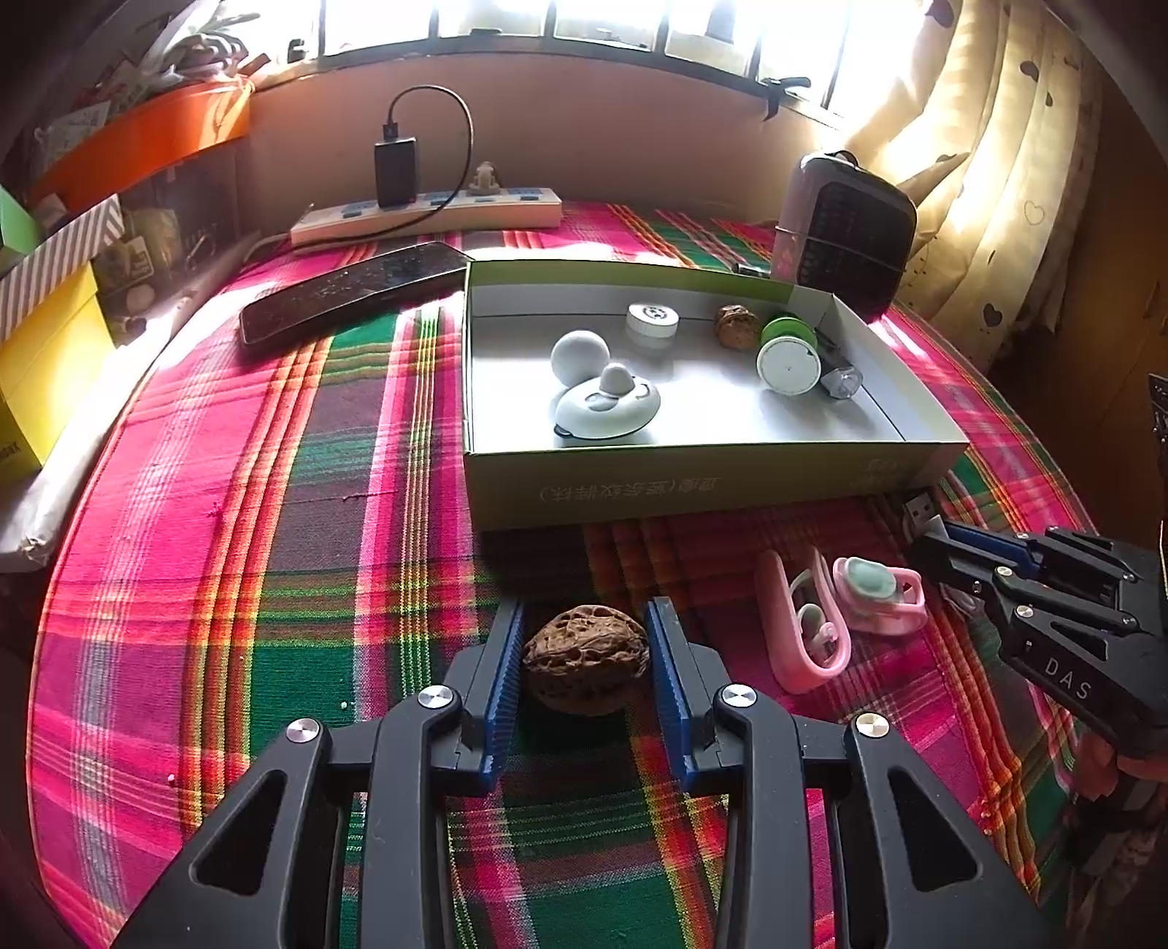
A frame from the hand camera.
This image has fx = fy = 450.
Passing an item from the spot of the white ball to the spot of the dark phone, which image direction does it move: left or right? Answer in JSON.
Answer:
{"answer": "left"}
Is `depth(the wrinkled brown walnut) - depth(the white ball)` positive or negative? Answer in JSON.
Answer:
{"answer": "negative"}
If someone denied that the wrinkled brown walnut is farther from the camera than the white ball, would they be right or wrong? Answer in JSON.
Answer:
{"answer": "right"}
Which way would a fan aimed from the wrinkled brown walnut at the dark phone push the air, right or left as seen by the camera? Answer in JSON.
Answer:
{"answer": "left"}
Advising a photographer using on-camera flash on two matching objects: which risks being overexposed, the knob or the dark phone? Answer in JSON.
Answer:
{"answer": "the knob"}
